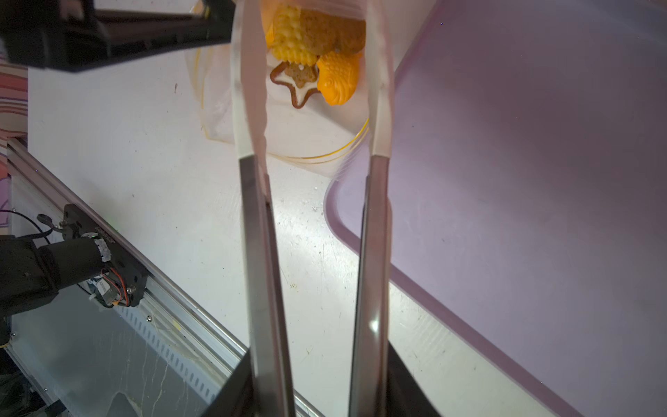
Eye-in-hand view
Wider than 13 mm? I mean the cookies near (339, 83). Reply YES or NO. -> YES
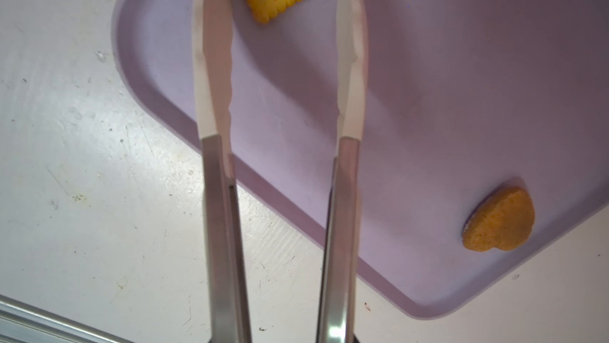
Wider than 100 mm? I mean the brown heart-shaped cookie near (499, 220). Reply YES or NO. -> NO
